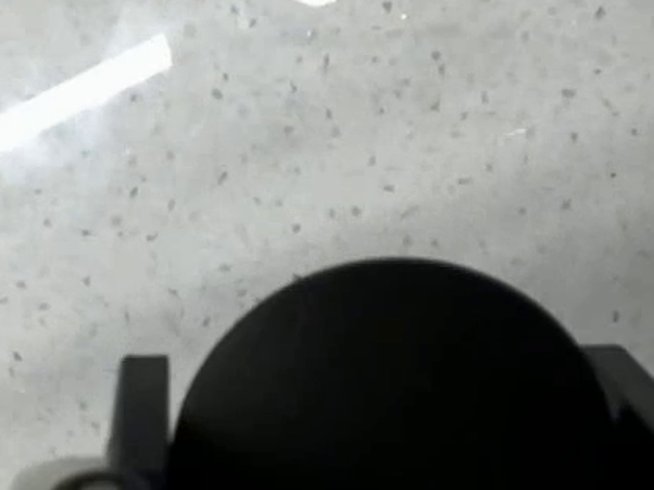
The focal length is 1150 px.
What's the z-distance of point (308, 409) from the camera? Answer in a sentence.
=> From the viewpoint of this photo, point (308, 409) is 15 cm away.
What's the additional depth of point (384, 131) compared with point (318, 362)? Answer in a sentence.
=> Taking point (318, 362) as the reference, point (384, 131) is farther away by 14 cm.
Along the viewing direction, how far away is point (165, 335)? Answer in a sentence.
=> From the viewpoint of this photo, point (165, 335) is 29 cm away.
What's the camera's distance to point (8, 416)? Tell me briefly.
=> The camera depth at point (8, 416) is 29 cm.
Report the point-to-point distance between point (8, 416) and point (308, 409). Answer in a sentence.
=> The direct distance between point (8, 416) and point (308, 409) works out to 16 cm.
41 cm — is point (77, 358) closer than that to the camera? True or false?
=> True
